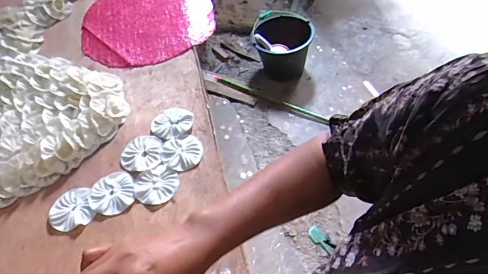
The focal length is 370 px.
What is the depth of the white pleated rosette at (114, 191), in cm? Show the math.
Endpoints: (88, 199), (135, 199)
Real span ~ 8.1 cm
Span in the image = 135 - 88 = 47 px
Distance = focal length * real span / span in the image = 370 * 8.1 / 47 = 63.8 cm
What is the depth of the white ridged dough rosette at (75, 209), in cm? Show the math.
Endpoints: (48, 219), (88, 203)
Real span ~ 7.4 cm
Span in the image = sqrt((88 - 48)**2 + (219 - 203)**2) = 43 px
Distance = focal length * real span / span in the image = 370 * 7.4 / 43 = 63.7 cm
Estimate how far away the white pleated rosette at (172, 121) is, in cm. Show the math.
Endpoints: (150, 129), (194, 116)
Real span ~ 9.0 cm
Span in the image = sqrt((194 - 150)**2 + (129 - 116)**2) = 46 px
Distance = focal length * real span / span in the image = 370 * 9.0 / 46 = 72.4 cm
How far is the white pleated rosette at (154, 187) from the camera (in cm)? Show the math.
Endpoints: (134, 184), (179, 184)
Real span ~ 7.8 cm
Span in the image = 179 - 134 = 45 px
Distance = focal length * real span / span in the image = 370 * 7.8 / 45 = 64.1 cm
